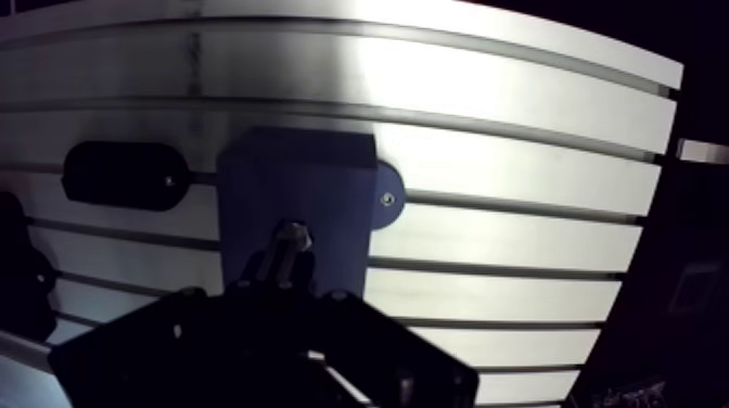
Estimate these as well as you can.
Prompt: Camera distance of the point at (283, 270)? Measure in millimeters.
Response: 149 mm.

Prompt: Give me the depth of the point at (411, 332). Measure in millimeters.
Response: 111 mm.

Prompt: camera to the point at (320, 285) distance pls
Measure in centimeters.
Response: 20.9 cm.

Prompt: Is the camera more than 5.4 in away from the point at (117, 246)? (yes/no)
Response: Yes.

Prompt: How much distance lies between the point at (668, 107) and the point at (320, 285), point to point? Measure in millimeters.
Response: 267 mm.

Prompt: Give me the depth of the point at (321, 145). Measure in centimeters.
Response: 21.0 cm.

